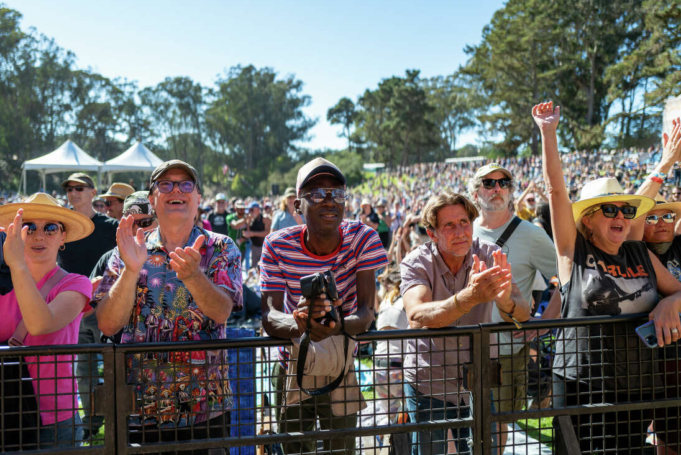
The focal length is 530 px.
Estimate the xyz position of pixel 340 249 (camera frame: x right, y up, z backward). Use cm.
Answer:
(0, -10, -237)

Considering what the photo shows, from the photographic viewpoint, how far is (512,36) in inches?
2068

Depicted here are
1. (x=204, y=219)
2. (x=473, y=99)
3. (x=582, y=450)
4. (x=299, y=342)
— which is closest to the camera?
(x=299, y=342)

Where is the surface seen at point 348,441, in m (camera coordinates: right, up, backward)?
(0.03, -0.96, -2.40)

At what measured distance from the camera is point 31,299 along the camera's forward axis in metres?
2.15

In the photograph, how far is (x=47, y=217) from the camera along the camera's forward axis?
2554mm

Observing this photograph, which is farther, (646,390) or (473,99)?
(473,99)

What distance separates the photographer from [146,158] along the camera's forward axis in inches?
889

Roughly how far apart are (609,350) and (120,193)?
5.21m

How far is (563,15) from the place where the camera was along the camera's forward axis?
167 feet

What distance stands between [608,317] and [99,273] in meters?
2.86

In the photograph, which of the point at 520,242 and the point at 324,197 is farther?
the point at 520,242

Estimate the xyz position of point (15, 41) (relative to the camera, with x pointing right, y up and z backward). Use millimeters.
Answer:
(-41999, 23947, -67893)

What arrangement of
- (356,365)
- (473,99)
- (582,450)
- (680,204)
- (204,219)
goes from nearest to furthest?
(582,450), (680,204), (356,365), (204,219), (473,99)

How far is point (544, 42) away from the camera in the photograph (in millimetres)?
52336

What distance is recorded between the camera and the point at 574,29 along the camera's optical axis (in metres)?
52.2

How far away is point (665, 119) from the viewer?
17.5 m

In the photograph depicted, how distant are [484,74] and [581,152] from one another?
15157mm

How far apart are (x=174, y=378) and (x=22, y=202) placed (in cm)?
129

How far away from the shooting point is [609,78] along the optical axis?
46167mm

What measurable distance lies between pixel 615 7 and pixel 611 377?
57594mm

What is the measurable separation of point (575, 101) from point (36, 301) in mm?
58451

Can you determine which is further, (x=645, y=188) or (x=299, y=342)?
(x=645, y=188)
